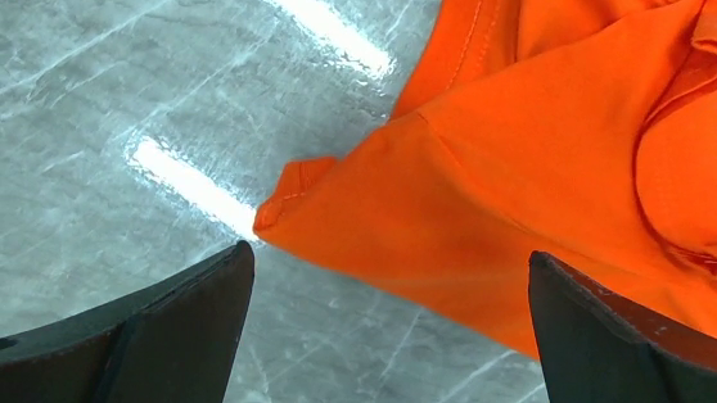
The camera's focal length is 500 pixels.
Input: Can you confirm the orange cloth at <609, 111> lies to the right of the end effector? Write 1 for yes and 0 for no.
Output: 1
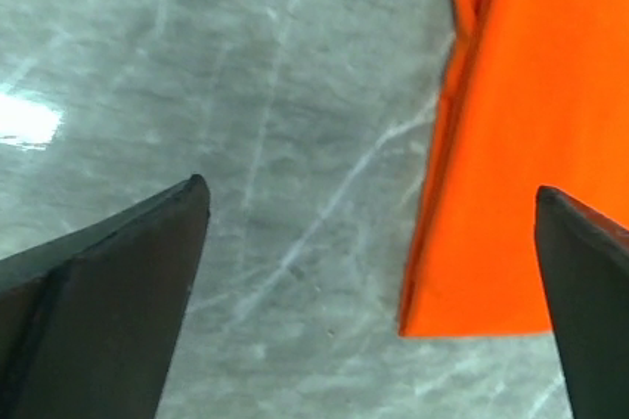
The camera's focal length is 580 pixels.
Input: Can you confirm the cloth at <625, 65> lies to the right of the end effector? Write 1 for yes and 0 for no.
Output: 1
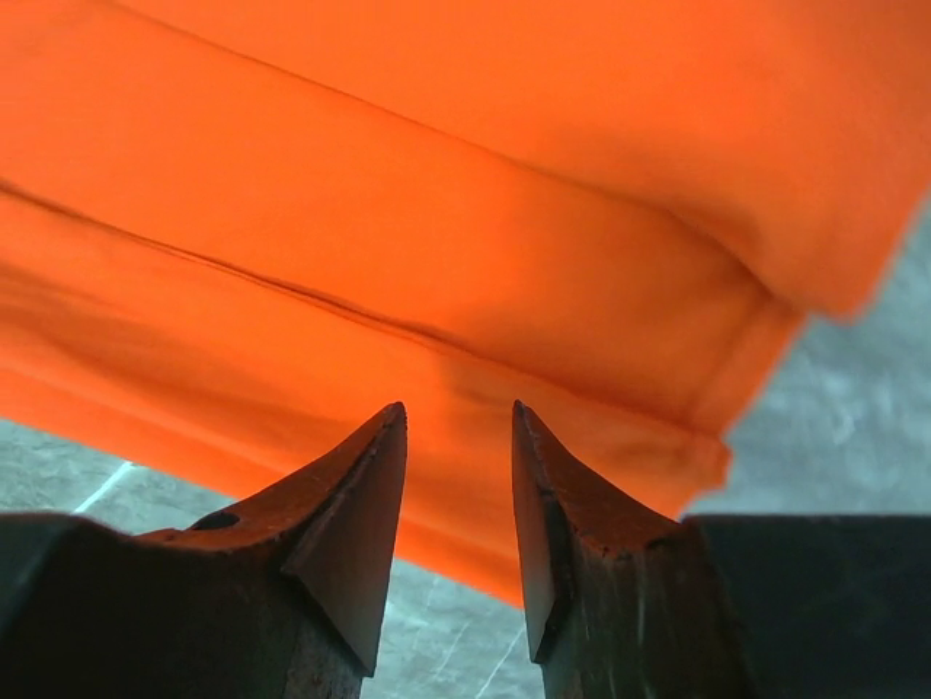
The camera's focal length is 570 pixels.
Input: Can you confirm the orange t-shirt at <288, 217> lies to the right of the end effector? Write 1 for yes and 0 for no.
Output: 0
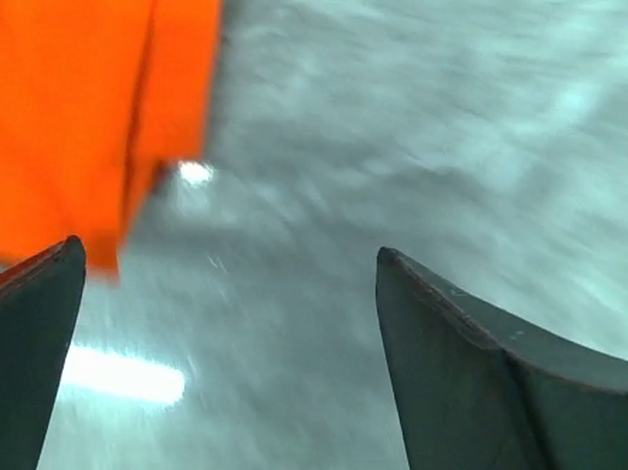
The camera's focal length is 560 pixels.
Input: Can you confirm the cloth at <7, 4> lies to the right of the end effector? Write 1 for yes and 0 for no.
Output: 0
